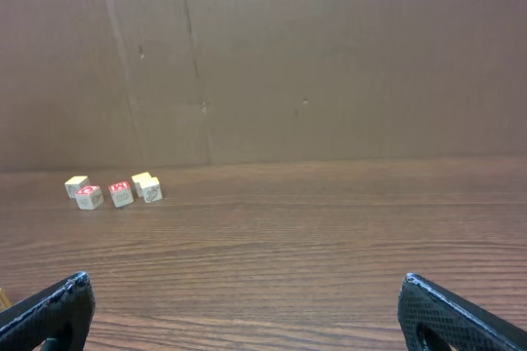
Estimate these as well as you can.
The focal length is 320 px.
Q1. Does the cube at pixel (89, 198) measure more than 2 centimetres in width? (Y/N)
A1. Y

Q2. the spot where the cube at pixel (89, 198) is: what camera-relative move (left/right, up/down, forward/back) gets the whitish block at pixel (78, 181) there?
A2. right by 3.7 centimetres, then down by 2.7 centimetres, then back by 3.6 centimetres

